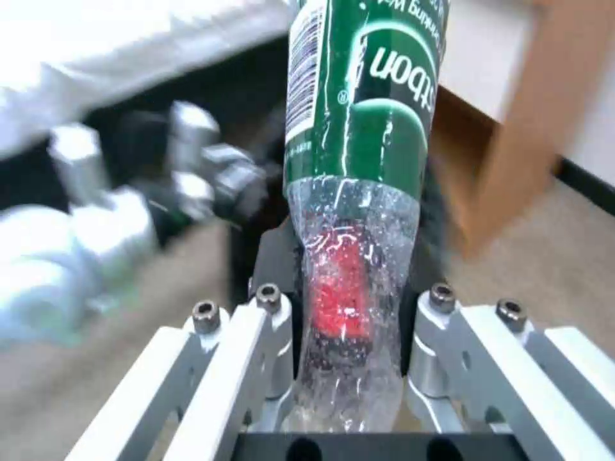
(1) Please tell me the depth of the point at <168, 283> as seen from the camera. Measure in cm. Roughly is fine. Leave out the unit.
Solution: 76
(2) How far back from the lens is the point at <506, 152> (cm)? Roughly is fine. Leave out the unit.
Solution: 65
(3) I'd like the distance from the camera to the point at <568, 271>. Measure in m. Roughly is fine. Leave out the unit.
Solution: 0.71
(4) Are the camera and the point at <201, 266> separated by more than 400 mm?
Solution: Yes.
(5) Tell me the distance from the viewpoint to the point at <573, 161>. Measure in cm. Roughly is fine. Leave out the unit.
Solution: 83
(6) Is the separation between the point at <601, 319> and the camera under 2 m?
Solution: Yes.
